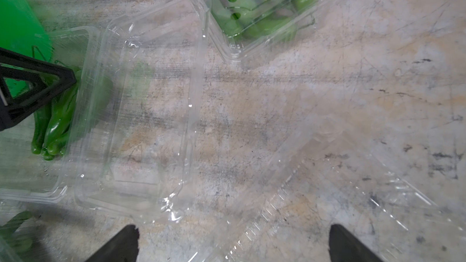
Q1. Suppose the lid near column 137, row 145 and a cup placed at the exact middle of the image trade positions. Which way does the lid travel, left or right?
A1. right

Q2. Sorting the image centre and the lid by x descending, which comes first, the object or the centre?
A2. the centre

Q3. If the photo were rotated a quarter turn clockwise, would the container near column 327, row 182 end up nearer the top or bottom?
A3. bottom

Q4. A vertical line starts at the photo's centre and slides sideways. To cross the container near column 327, row 182 before reaching a side edge, which way should it slide, right or left?
A4. right

